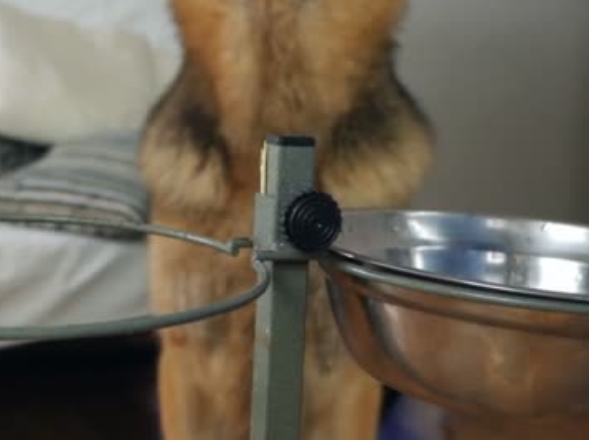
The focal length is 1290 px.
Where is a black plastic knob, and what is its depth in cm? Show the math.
Position in the image: (314, 221)
Edges: (302, 251), (325, 193)
Size in pixels = √((325 − 302)² + (251 − 193)²) = 62 px
Real size ≈ 3.1 cm
Distance = focal length × real size ÷ size in pixels = 1290 × 3.1 ÷ 62 = 64.5 cm
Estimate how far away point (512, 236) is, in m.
0.78
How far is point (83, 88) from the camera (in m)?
1.47
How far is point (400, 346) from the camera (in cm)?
67.0
